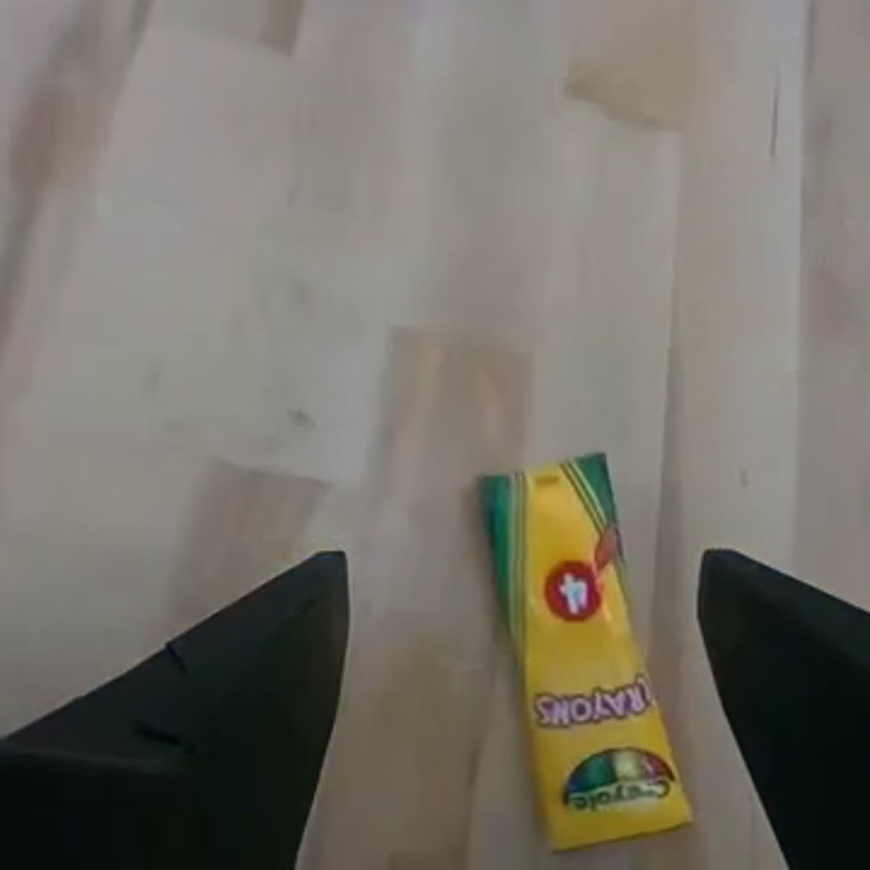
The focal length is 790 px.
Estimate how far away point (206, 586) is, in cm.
19.8
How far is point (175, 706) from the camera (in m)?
0.062
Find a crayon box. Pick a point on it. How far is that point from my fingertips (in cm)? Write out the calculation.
Where the fingertips would meet: at (531, 579), depth ≈ 11.0 cm
Crayon box: at (586, 653), depth ≈ 19.5 cm
Forward = object depth − fingertip depth = 19.5 − 11.0 = 8.5 cm
Right of the fingertips ≈ 2.2 cm
Down from the fingertips ≈ 3.4 cm
Straight-line distance = √(forward² + right² + down²) = √(8.5² + 2.2² + 3.4²) = 9.4 cm
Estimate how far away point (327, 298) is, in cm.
22.3
